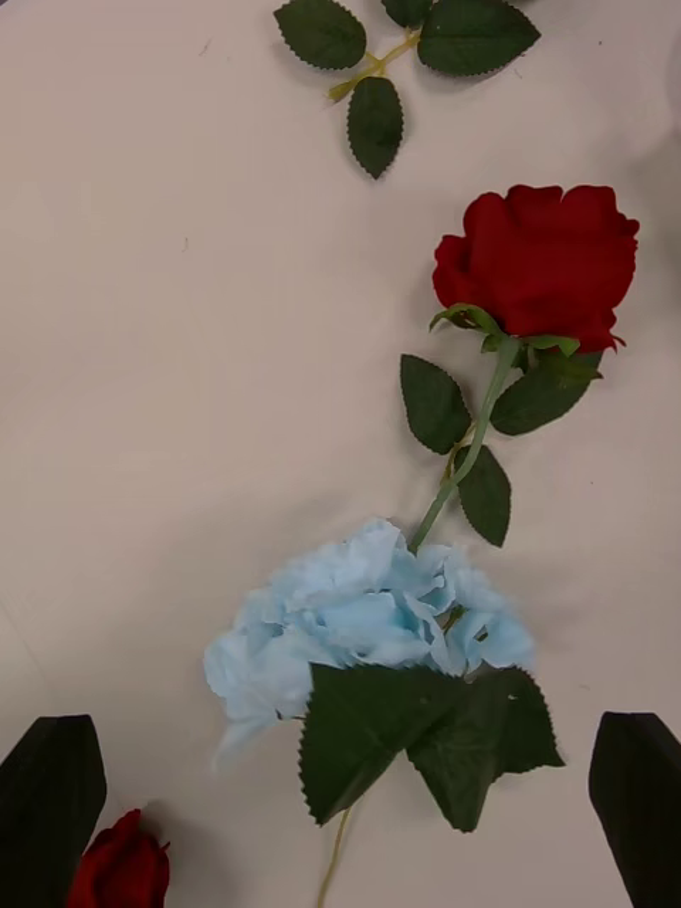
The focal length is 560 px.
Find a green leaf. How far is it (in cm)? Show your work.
Pixel: (450, 36)
Edge pixels: (422, 38), (538, 38)
Span in pixels = 538 - 422 = 116 px
True span ~ 5.6 cm
Distance = focal length * true span / span in pixels = 560 * 5.6 / 116 = 27.0 cm
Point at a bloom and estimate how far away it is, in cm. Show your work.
Pixel: (552, 260)
Edge pixels: (448, 235), (632, 278)
Span in pixels = sqrt((632 - 448)**2 + (278 - 235)**2) = 189 px
True span ~ 7.8 cm
Distance = focal length * true span / span in pixels = 560 * 7.8 / 189 = 23.1 cm
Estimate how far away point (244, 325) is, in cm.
30.6
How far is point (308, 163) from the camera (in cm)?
28.9
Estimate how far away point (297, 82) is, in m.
0.284
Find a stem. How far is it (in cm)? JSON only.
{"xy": [510, 348], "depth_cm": 25.1}
